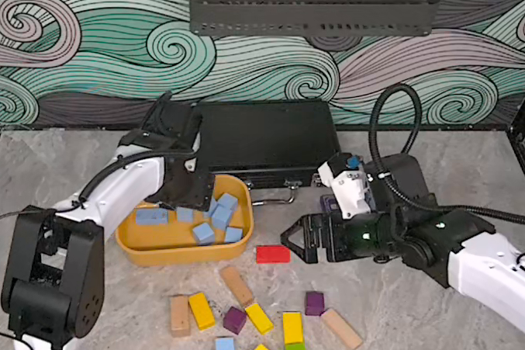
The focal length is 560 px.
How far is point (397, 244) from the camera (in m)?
0.646
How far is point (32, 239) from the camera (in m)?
0.580
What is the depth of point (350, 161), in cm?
77.6
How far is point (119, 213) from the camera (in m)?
0.660
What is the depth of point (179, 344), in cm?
92.2
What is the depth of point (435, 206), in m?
0.669
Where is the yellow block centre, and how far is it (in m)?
(257, 317), 0.942 m
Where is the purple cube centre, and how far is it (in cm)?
(235, 319), 93.1 cm
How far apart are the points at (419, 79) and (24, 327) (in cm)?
93.2
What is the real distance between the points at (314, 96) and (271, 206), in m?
0.279
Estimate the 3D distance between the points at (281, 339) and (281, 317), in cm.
3.6
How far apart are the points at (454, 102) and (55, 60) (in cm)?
86.0
